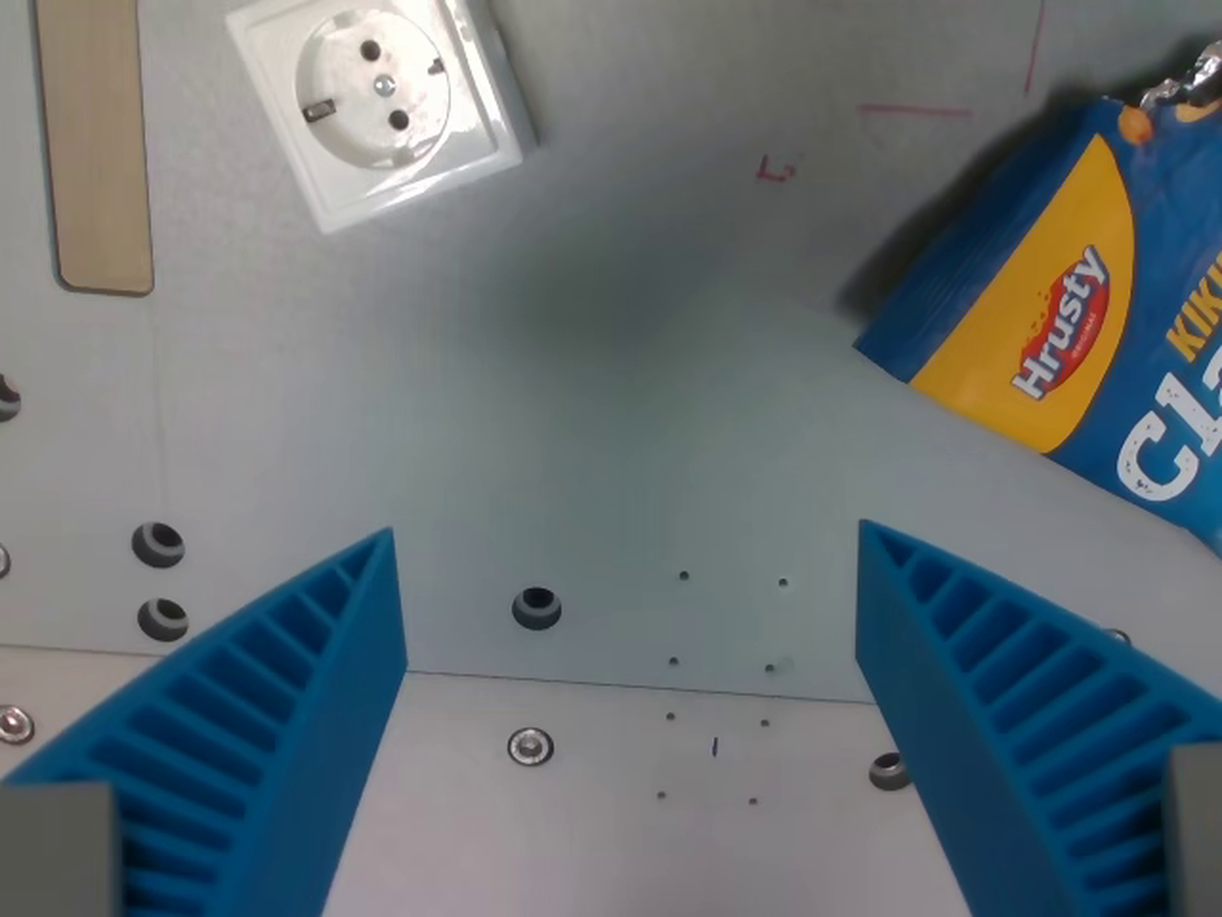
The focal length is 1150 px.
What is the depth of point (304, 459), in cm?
41.1
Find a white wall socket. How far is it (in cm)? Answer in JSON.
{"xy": [382, 98], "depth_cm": 33.5}
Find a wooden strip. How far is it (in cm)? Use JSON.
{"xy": [98, 144], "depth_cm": 36.4}
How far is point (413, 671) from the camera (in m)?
0.450
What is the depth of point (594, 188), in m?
0.372
